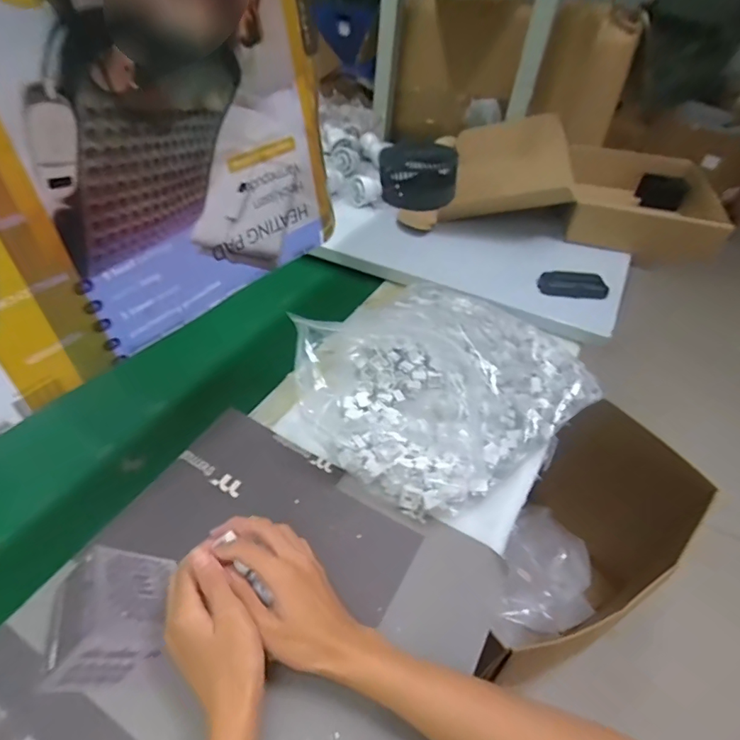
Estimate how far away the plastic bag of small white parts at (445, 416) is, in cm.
60.7
